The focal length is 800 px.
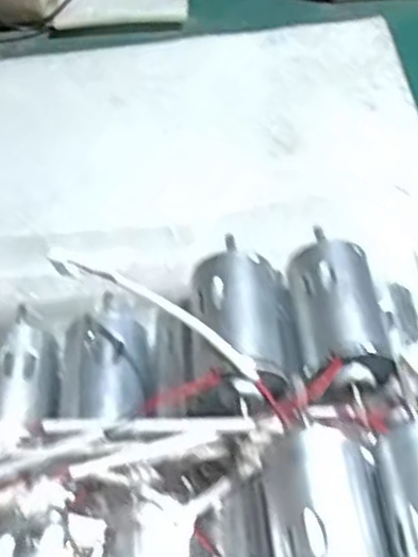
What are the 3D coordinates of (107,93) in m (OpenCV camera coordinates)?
(-0.074, -0.136, 0.587)

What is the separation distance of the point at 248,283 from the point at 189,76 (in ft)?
0.81

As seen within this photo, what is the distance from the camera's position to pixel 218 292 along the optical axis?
1.242 ft

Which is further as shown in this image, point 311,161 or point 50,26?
point 50,26

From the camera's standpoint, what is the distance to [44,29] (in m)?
0.64

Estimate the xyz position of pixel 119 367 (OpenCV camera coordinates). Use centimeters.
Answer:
(-4.4, 4.4, 40.7)

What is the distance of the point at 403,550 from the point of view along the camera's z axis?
1.013 feet

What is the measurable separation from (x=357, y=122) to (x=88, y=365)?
10.04 inches

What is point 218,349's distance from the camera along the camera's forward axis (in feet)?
1.17

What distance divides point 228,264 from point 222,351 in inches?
2.05

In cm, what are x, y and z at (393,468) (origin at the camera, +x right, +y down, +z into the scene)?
(7.5, 7.7, 32.7)

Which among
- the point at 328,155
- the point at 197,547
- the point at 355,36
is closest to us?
the point at 197,547

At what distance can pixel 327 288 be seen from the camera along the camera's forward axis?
0.37 meters

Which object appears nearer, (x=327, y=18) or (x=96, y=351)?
(x=96, y=351)

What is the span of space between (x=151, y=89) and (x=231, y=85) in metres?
0.06

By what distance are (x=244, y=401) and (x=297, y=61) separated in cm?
30.4

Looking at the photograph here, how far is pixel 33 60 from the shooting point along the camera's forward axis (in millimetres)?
607

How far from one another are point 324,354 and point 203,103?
272 mm

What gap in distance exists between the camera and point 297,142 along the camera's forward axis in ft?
1.77

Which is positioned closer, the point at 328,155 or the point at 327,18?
the point at 328,155

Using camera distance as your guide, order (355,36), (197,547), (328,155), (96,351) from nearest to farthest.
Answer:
(197,547)
(96,351)
(328,155)
(355,36)

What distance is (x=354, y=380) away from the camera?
0.36m

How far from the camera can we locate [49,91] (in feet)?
1.94
